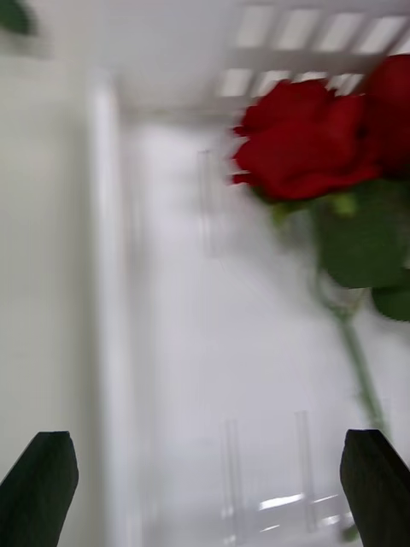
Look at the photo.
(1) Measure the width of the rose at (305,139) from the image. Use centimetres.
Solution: My estimate is 6.7 cm.
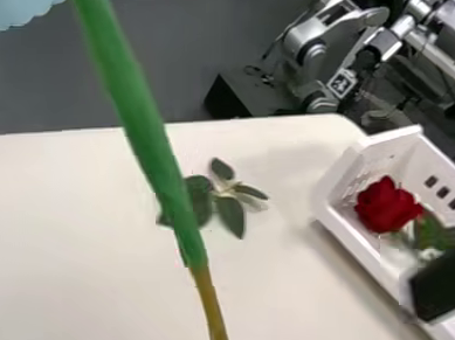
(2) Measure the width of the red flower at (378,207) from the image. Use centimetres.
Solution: My estimate is 7.3 cm.
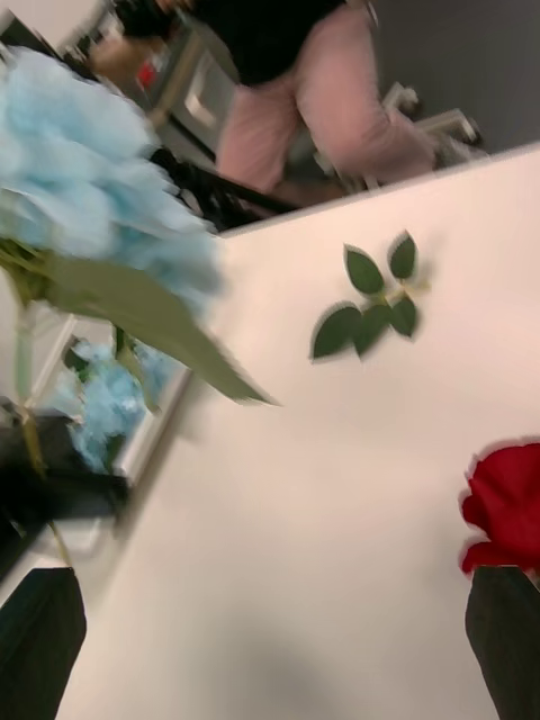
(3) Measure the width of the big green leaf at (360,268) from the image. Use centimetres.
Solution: My estimate is 2.9 cm.
